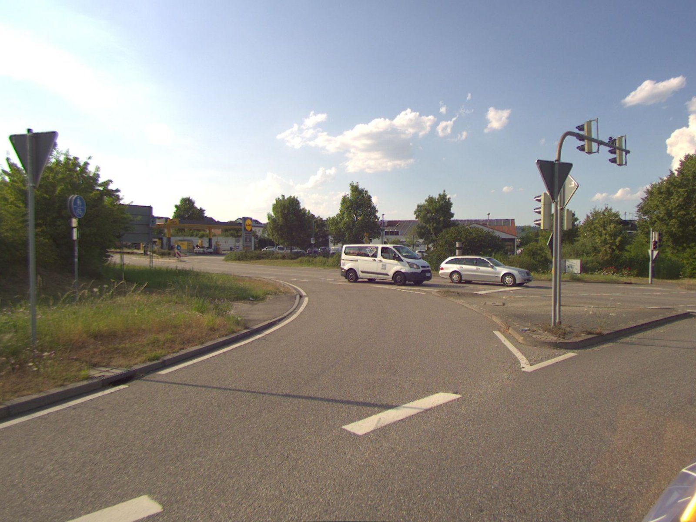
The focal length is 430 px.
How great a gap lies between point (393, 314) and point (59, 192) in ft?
43.9

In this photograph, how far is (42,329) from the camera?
6420mm

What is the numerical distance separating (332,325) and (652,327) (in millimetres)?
6660

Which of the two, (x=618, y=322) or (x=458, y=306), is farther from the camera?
(x=458, y=306)

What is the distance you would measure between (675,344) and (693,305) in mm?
8005

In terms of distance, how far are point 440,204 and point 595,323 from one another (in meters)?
40.9

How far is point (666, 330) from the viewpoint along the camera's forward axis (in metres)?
8.68

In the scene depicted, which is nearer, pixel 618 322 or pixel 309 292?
pixel 618 322

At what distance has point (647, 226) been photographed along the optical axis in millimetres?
32218

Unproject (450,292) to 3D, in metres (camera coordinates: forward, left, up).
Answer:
(15.73, -3.75, -1.11)

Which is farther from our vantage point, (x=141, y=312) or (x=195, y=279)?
(x=195, y=279)

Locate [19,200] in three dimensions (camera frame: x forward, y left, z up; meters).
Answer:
(16.71, 12.69, 2.25)

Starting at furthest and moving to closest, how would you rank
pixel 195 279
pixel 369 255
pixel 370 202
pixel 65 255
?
1. pixel 370 202
2. pixel 369 255
3. pixel 195 279
4. pixel 65 255

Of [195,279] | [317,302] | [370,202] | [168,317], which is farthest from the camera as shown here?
[370,202]

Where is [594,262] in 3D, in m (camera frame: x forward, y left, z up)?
(36.01, -20.64, -0.08)

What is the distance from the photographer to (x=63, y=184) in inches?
622

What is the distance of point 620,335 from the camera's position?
7.98 meters

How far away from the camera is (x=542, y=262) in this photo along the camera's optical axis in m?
35.9

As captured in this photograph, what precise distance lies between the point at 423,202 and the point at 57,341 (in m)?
47.4

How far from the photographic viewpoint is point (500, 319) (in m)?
9.67

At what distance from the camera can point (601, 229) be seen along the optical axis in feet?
124

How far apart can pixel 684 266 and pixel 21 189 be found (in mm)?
46467

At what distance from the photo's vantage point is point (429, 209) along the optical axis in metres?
50.1
